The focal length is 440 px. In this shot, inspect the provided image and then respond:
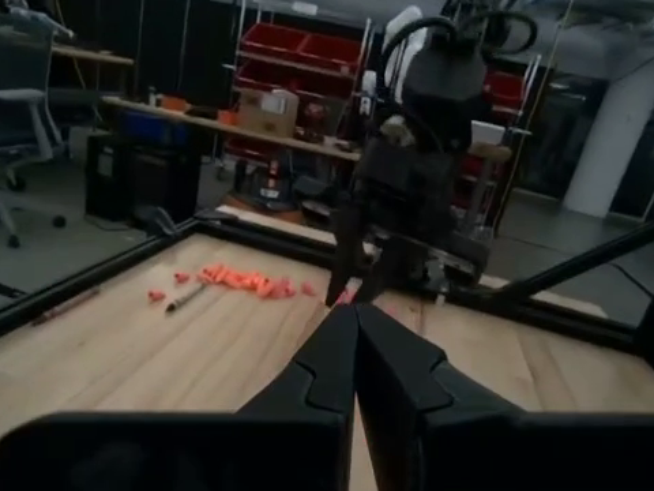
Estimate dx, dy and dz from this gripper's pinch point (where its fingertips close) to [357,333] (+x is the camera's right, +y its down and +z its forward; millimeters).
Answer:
(-3, -3, -23)

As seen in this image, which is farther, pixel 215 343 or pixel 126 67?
pixel 126 67

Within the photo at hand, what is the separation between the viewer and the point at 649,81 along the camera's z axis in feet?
15.774

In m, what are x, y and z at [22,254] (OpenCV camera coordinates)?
(-1.599, 0.046, 2.275)

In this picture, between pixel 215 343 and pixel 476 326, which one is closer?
pixel 215 343

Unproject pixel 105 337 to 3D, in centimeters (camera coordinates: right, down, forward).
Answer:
(-22.2, 9.2, 43.5)

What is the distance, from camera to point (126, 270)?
0.576 m

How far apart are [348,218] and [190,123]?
2.786 m

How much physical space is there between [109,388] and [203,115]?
2853mm

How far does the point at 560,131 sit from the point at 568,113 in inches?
8.26

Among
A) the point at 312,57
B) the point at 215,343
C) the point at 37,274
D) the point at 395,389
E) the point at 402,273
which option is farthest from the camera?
the point at 312,57

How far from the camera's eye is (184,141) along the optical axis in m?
3.162

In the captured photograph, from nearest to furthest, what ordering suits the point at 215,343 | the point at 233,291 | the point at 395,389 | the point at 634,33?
the point at 395,389
the point at 215,343
the point at 233,291
the point at 634,33

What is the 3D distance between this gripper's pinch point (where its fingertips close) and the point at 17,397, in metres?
0.359

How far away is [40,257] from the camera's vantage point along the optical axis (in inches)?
90.42

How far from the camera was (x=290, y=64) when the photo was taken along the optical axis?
3577 mm

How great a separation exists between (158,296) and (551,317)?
57.3 centimetres

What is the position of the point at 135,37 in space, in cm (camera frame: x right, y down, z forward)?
(-190.3, -206.3, 434.2)

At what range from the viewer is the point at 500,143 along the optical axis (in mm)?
2741

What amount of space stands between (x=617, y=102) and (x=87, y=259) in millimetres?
5476

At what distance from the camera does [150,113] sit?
3002 mm

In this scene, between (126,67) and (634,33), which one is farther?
(634,33)

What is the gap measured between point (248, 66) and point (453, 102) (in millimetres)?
3723

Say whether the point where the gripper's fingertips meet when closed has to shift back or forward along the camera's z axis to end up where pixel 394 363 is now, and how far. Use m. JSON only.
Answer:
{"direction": "back", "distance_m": 0.036}

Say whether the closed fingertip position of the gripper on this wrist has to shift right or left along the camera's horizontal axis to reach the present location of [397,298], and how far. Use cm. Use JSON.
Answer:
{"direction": "right", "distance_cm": 9.8}

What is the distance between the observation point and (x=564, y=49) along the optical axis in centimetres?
493.0

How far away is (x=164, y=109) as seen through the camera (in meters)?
2.962
